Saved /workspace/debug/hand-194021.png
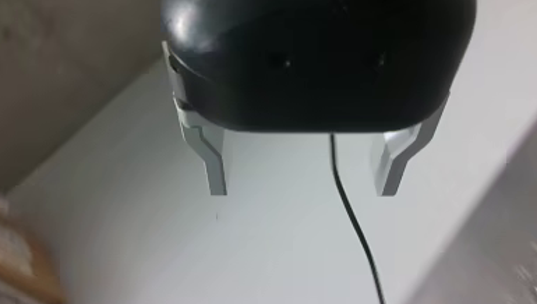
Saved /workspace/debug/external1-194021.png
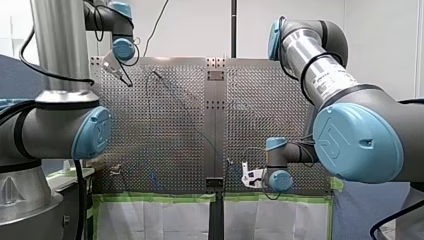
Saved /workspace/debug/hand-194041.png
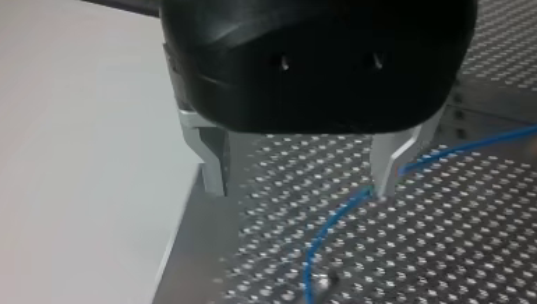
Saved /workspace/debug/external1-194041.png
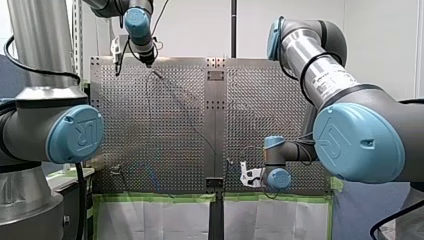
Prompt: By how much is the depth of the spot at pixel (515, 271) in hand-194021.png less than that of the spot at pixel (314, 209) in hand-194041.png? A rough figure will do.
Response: 6 inches.

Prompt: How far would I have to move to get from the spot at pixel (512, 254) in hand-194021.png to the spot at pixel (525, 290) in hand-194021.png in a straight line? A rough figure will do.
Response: 1 inch.

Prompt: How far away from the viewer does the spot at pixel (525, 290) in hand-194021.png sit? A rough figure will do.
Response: 10 inches.

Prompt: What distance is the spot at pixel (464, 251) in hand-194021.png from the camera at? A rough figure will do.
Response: 11 inches.

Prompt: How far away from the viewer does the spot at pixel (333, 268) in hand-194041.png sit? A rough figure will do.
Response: 15 inches.

